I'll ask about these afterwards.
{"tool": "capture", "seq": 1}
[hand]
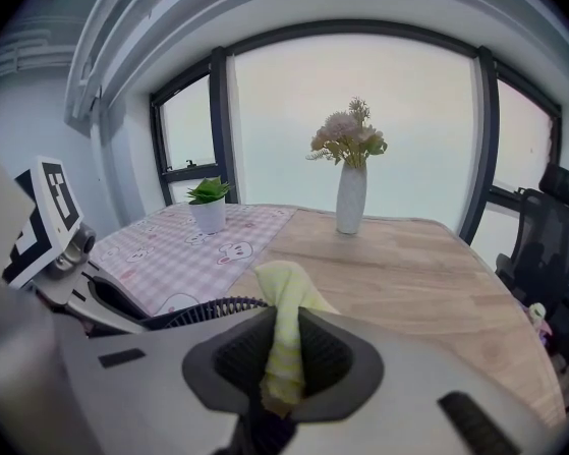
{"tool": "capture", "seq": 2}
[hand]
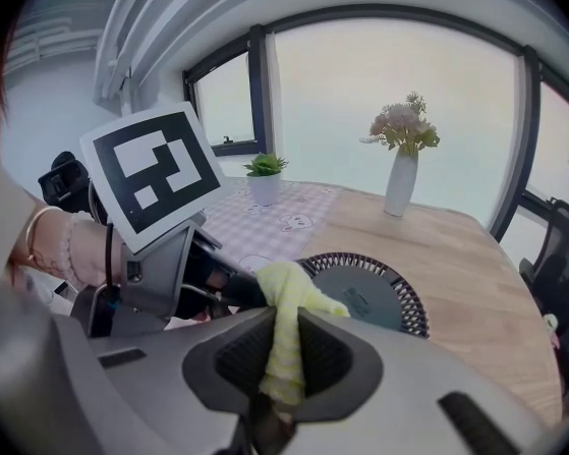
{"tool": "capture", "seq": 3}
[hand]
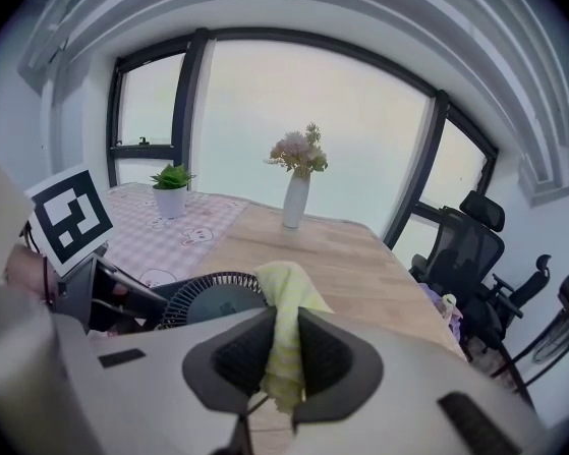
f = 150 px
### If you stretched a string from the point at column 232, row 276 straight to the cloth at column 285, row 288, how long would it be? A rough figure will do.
4 in

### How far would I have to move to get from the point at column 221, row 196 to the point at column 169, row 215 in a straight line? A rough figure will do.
12 in

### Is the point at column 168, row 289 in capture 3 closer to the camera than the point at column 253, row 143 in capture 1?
yes

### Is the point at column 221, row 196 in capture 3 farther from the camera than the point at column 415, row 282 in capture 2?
yes

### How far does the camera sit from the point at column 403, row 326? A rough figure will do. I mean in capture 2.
4 in

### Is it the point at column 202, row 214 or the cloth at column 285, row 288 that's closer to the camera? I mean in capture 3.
the cloth at column 285, row 288

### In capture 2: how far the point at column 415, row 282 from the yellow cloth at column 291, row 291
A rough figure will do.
10 in

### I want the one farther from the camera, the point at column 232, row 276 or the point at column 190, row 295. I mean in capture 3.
the point at column 232, row 276

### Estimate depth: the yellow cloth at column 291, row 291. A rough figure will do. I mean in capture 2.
4 in

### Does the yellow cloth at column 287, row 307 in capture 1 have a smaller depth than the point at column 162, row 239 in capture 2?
no

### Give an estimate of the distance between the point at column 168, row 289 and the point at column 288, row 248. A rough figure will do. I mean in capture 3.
12 in

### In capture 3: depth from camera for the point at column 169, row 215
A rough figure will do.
17 in

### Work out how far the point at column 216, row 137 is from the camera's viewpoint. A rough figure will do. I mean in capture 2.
53 in

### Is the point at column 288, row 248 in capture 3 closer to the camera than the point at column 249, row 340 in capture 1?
no

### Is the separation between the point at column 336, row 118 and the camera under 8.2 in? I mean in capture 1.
no

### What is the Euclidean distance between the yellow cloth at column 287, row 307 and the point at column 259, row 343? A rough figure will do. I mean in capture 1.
1 in

